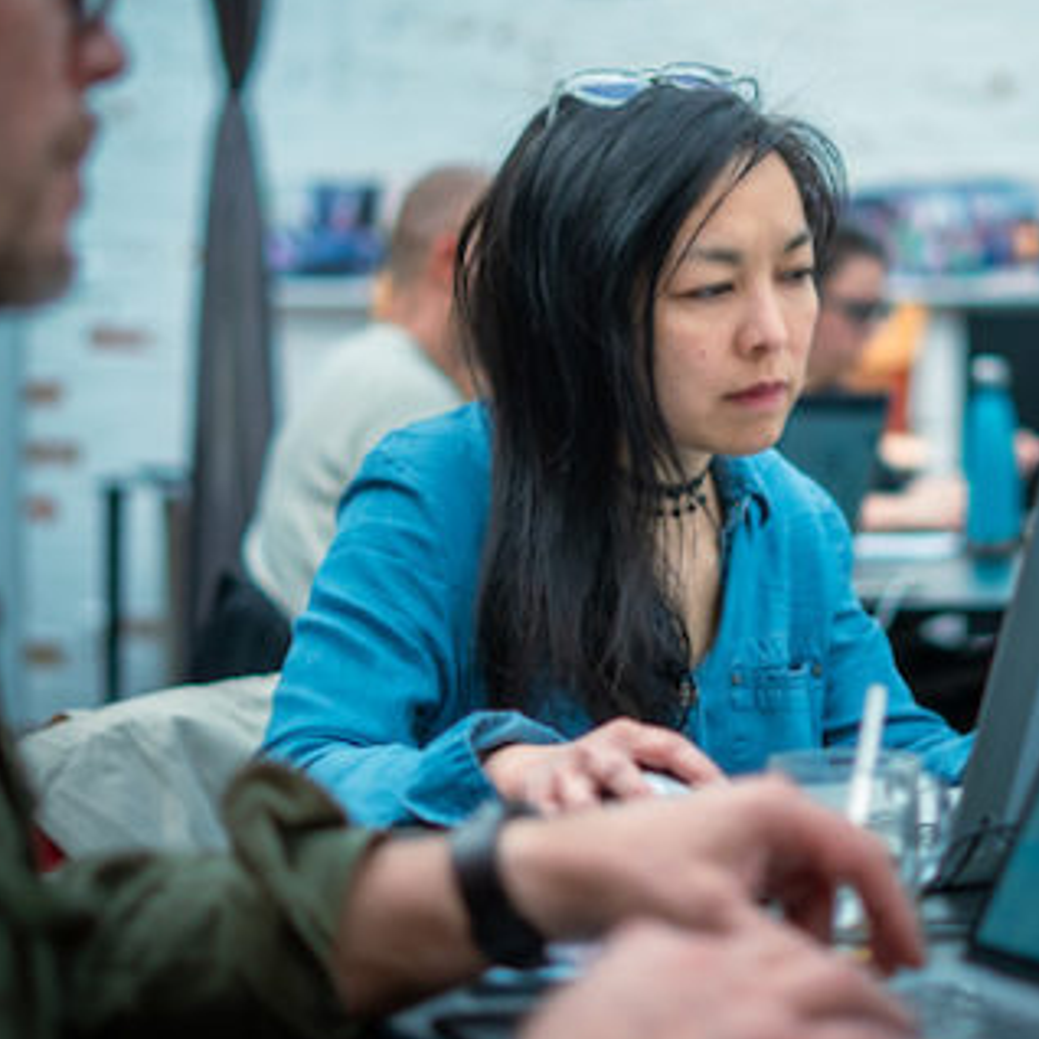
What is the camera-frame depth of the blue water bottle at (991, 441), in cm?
350.4
